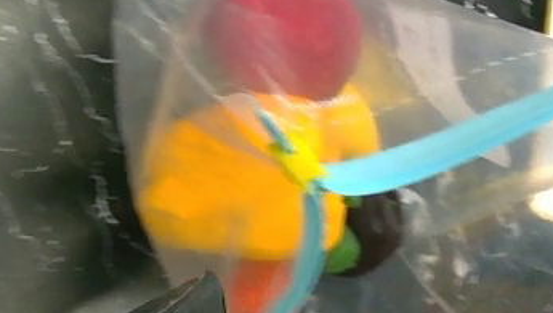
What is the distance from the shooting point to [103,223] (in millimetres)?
390

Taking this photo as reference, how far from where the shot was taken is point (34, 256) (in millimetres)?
371

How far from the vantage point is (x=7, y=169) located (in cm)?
36.6

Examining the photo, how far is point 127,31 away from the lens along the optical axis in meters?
0.377

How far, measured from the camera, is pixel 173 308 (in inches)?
4.88

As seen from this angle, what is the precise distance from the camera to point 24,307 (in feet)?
1.204

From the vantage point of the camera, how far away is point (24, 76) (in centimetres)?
37.3

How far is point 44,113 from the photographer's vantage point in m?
0.377

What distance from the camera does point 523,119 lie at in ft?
0.624
